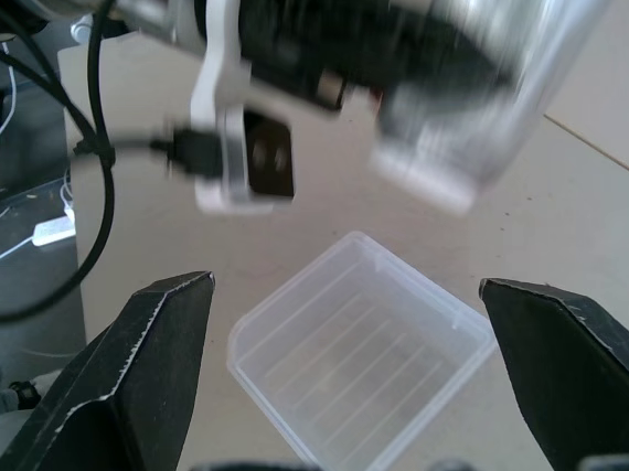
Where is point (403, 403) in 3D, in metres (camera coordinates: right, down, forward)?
(0.048, 0.090, 0.230)

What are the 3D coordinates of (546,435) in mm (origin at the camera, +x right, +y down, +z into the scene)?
(43, 37, 78)

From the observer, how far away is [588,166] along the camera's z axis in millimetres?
324

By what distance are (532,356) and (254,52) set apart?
141 millimetres

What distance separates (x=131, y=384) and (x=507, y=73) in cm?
13.1

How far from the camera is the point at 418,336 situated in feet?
0.826

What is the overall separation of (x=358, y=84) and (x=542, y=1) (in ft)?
0.197

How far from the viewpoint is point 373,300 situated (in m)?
0.271

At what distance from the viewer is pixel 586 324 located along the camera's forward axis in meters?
0.069

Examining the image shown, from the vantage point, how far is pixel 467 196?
0.156 metres

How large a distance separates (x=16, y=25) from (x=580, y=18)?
271 millimetres

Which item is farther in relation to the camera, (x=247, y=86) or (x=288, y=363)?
(x=288, y=363)

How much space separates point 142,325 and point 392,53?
0.381ft

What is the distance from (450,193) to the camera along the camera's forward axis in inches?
6.11

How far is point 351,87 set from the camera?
170 mm

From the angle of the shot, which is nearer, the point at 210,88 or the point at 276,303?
the point at 210,88

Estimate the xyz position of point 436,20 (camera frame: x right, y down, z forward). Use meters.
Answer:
(0.038, -0.066, 0.135)

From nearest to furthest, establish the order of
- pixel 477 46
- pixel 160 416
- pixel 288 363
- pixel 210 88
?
pixel 160 416 → pixel 477 46 → pixel 210 88 → pixel 288 363

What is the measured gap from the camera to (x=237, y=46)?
0.173 m

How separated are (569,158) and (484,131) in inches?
9.40

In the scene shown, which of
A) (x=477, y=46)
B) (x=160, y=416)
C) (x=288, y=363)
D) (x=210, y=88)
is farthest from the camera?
(x=288, y=363)

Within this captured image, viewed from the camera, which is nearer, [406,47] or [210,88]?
[406,47]

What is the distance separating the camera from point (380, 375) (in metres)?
0.242
